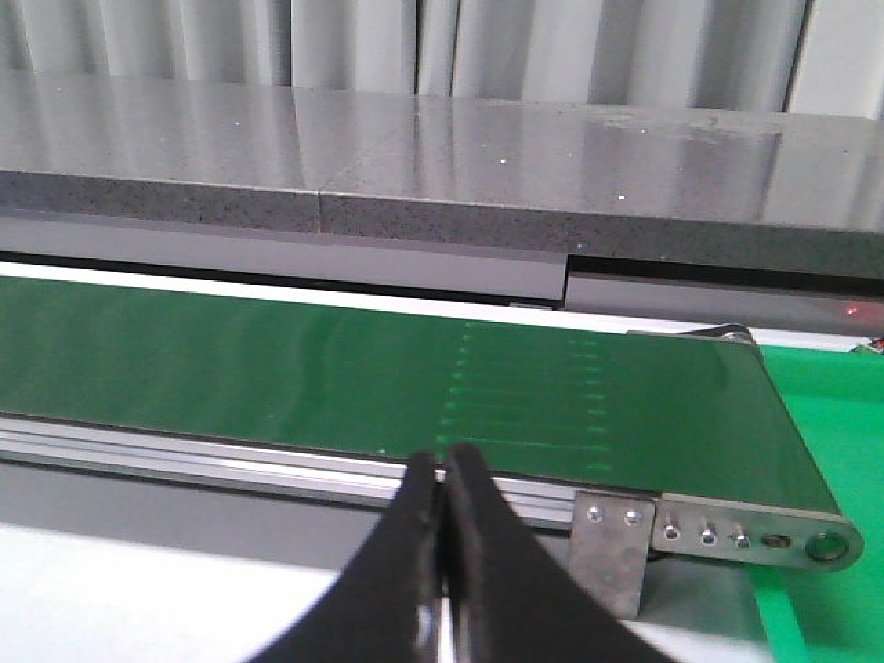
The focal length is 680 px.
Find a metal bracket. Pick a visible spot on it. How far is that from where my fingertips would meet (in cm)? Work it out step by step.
Where the fingertips would meet: pixel (455, 502), depth: about 11.7 cm
Metal bracket: pixel (612, 524), depth: about 29.4 cm
Forward = object depth - fingertip depth = 29.4 - 11.7 = 17.7 cm
Right of the fingertips: about 7.2 cm
Down from the fingertips: about 5.8 cm
Straight-line distance = sqrt(forward^2 + right^2 + down^2) = sqrt(17.7^2 + 7.2^2 + 5.8^2) = 20.0 cm
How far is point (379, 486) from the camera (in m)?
0.309
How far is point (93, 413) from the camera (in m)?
0.332
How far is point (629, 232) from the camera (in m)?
0.564
